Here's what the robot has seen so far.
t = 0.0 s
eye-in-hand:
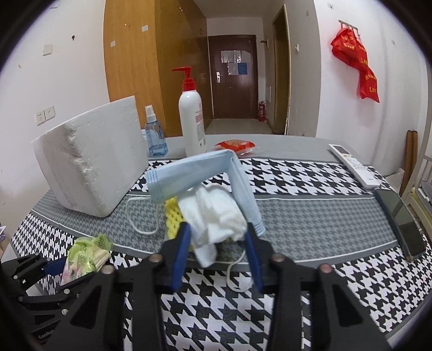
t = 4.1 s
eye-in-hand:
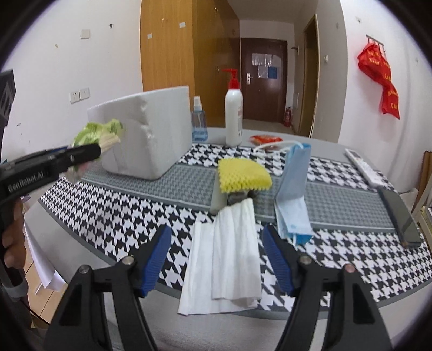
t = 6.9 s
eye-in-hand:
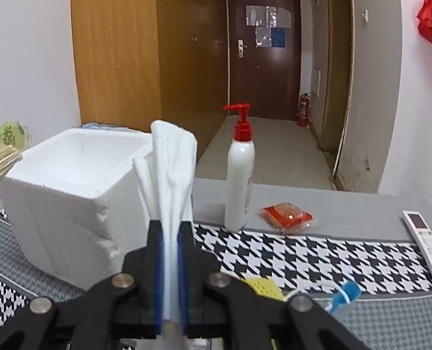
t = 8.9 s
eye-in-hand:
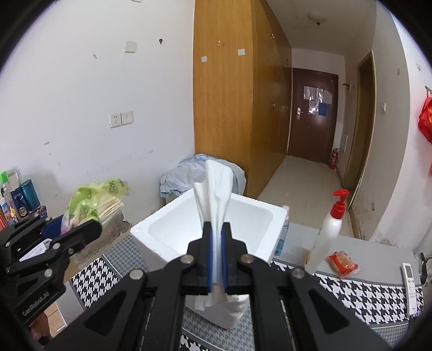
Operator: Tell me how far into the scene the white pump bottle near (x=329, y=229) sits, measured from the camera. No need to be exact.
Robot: Along the camera's viewing axis, the white pump bottle near (x=329, y=229) is 24 cm out.
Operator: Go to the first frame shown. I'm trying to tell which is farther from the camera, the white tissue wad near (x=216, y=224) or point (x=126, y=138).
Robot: Looking at the white tissue wad near (x=216, y=224) and point (x=126, y=138), the one further back is point (x=126, y=138).
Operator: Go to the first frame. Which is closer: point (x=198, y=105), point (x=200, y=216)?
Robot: Comparing point (x=198, y=105) with point (x=200, y=216), the nearer to the camera is point (x=200, y=216).
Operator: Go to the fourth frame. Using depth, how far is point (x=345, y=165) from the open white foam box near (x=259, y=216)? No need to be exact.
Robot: The Euclidean distance from point (x=345, y=165) to the open white foam box near (x=259, y=216) measures 288 cm.
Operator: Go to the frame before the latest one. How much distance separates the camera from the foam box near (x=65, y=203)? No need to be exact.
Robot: Looking through the camera, the foam box near (x=65, y=203) is about 22 cm away.
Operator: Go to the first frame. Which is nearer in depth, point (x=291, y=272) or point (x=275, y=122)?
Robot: In the comparison between point (x=291, y=272) and point (x=275, y=122), the closer to the camera is point (x=291, y=272).
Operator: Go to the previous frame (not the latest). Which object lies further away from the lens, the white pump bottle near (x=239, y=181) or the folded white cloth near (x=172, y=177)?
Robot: Of the pair the white pump bottle near (x=239, y=181) and the folded white cloth near (x=172, y=177), the one farther out is the white pump bottle.
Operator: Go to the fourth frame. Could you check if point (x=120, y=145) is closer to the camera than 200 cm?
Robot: yep
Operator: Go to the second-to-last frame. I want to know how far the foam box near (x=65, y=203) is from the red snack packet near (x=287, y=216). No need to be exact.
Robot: Taking depth into account, the foam box near (x=65, y=203) and the red snack packet near (x=287, y=216) are 34 cm apart.
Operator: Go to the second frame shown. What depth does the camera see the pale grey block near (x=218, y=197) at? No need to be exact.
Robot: The pale grey block near (x=218, y=197) appears at a camera distance of 24 cm.
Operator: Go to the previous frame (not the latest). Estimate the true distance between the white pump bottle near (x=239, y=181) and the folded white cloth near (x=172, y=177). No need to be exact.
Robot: The vector from the white pump bottle near (x=239, y=181) to the folded white cloth near (x=172, y=177) has a length of 26 cm.
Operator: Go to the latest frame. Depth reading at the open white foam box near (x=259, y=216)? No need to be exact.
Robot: The camera's distance to the open white foam box near (x=259, y=216) comes out to 27 cm.
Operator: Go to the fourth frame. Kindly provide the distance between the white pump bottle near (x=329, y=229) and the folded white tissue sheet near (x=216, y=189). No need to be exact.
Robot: The vector from the white pump bottle near (x=329, y=229) to the folded white tissue sheet near (x=216, y=189) has a length of 24 cm.
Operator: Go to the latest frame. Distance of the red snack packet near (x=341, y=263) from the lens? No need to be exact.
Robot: The red snack packet near (x=341, y=263) lies at roughly 27 cm from the camera.
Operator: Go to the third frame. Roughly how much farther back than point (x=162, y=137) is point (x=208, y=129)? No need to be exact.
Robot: The camera's distance to point (x=208, y=129) is greater than its distance to point (x=162, y=137) by 258 cm.
